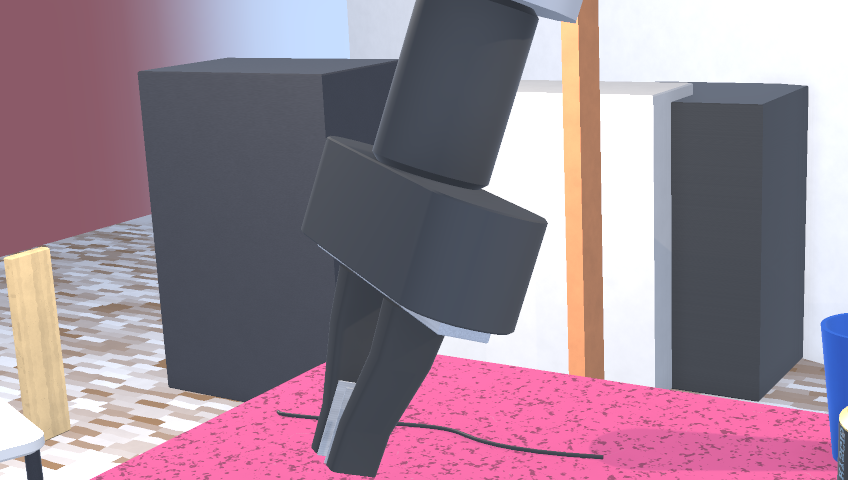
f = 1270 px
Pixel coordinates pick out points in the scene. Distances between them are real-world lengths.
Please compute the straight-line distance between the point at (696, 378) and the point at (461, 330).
127.8 in
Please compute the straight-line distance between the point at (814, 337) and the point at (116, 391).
83.4 in
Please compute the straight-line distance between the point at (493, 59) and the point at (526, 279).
3.6 in
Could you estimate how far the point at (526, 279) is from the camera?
19.0 in
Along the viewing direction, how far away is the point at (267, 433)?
37.9 in
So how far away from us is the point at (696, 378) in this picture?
142.4 in
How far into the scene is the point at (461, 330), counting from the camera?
19.0 in
